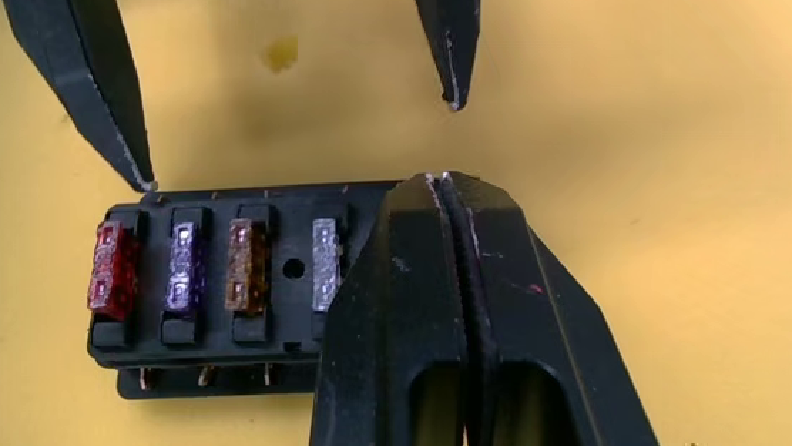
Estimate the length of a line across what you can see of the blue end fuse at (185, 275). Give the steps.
Physical size ≈ 1.9 cm
Opposite edges: (182, 314), (191, 222)
Apparent size = sqrt((191 - 182)^2 + (314 - 222)^2) = 92 px
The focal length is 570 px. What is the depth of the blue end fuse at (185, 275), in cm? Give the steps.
Distance = focal length * physical size / apparent size = 570 * 1.9 / 92 = 11.8 cm
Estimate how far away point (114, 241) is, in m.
0.118
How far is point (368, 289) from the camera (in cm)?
6.8
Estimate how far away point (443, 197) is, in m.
0.091
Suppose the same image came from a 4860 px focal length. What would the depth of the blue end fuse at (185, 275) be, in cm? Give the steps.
Distance = focal length * physical size / apparent size = 4860 * 1.9 / 92 = 100.4 cm
